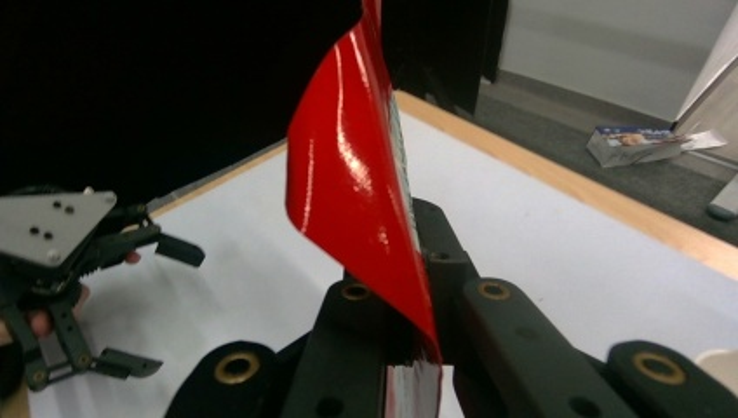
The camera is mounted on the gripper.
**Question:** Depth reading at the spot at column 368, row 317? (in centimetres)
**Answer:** about 6.7 centimetres

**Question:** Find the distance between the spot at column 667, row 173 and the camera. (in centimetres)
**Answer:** about 127.1 centimetres

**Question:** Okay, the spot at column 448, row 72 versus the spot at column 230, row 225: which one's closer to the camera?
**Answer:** the spot at column 230, row 225

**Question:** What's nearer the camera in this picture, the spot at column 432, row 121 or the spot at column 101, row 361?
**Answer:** the spot at column 101, row 361

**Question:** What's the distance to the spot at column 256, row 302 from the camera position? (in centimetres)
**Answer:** about 35.1 centimetres

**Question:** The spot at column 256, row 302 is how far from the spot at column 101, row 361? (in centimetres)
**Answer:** about 12.7 centimetres

